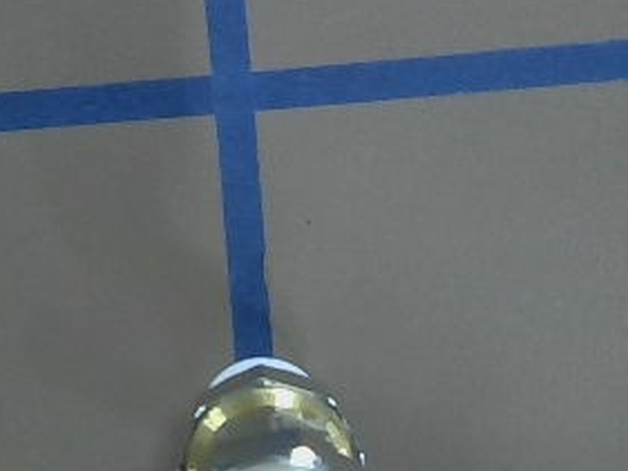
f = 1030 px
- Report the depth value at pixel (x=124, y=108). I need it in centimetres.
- 25.6 centimetres
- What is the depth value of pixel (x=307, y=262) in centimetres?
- 26.7 centimetres
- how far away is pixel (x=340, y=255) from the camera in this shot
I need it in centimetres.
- 26.7 centimetres
